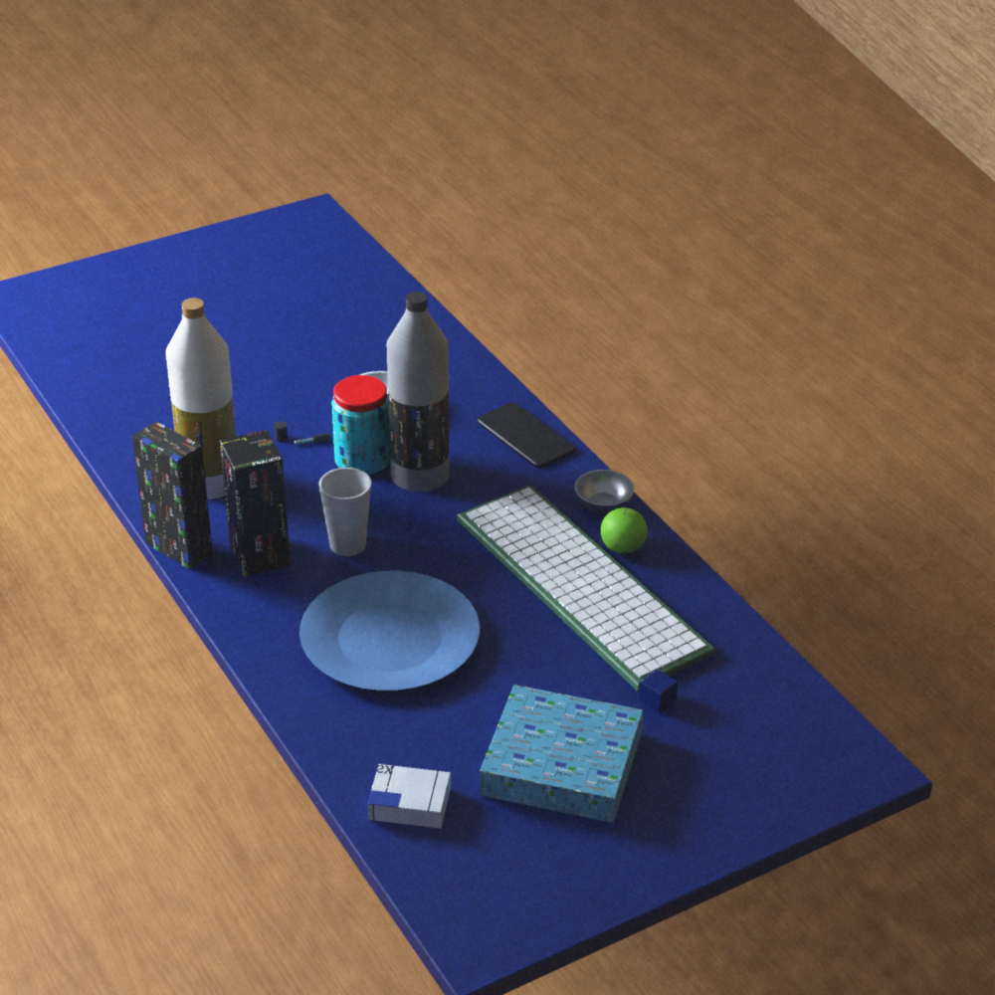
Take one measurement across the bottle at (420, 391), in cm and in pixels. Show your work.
True size ≈ 8.6 cm
Edges: (388, 391), (448, 391)
Apparent size = 448 - 388 = 60 px
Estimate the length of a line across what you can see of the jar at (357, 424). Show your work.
True size ≈ 8.1 cm
Edges: (334, 425), (388, 424)
Apparent size = √((388 - 334)² + (425 - 424)²) = 54 px
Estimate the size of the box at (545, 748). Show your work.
True size ≈ 17.5 cm
Edges: (492, 738), (630, 766)
Apparent size = √((630 - 492)² + (766 - 738)²) = 141 px
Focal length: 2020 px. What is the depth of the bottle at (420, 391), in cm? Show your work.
Depth = focal length · true size / apparent size = 2020 · 8.6 / 60 = 289.5 cm
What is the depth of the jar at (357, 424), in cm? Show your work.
Depth = focal length · true size / apparent size = 2020 · 8.1 / 54 = 303.0 cm
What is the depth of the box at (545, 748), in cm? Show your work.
Depth = focal length · true size / apparent size = 2020 · 17.5 / 141 = 250.7 cm
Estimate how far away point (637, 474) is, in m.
4.37
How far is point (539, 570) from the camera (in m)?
2.82
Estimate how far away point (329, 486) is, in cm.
284.9
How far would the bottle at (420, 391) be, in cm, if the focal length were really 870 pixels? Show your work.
Depth = focal length · true size / apparent size = 870 · 8.6 / 60 = 124.7 cm
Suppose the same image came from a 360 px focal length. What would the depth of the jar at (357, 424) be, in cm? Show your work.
Depth = focal length · true size / apparent size = 360 · 8.1 / 54 = 54.0 cm
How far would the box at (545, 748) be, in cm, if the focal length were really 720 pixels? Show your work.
Depth = focal length · true size / apparent size = 720 · 17.5 / 141 = 89.4 cm
